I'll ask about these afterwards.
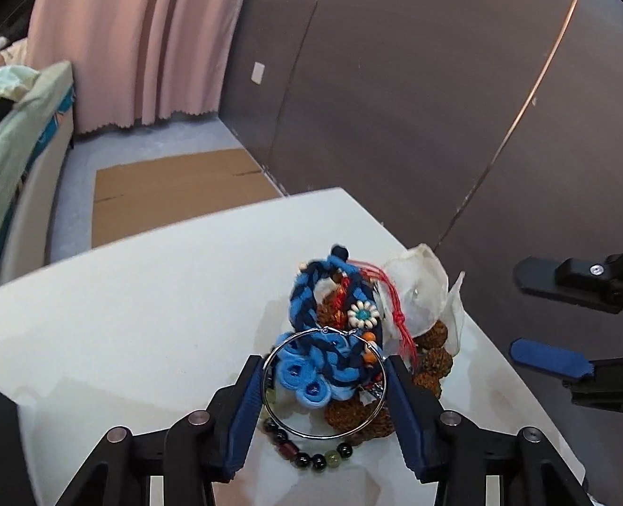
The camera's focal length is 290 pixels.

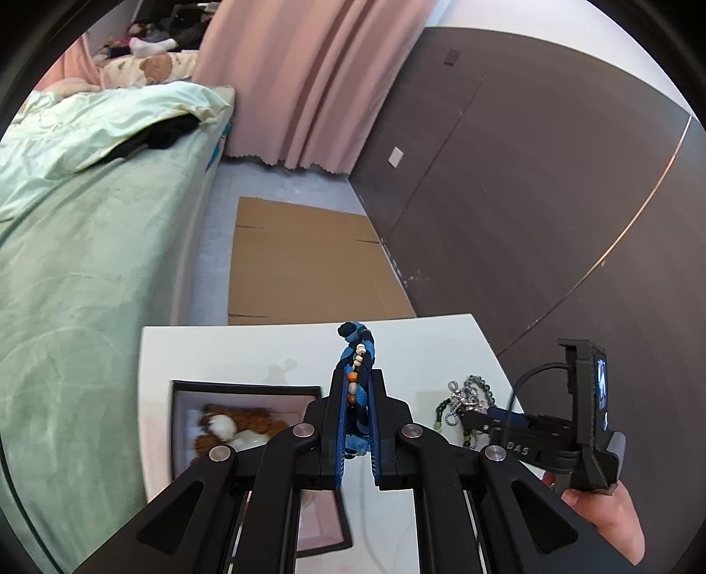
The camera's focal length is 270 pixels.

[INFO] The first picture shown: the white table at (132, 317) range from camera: 13.7 centimeters.
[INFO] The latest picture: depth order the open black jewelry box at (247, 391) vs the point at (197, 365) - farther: The point at (197, 365).
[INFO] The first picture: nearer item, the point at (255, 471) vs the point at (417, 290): The point at (255, 471).
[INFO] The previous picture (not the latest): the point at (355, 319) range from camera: 11.9 centimeters.
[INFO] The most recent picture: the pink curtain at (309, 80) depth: 99.6 centimeters.
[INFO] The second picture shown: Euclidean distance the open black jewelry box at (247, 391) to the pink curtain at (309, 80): 146.2 centimeters.
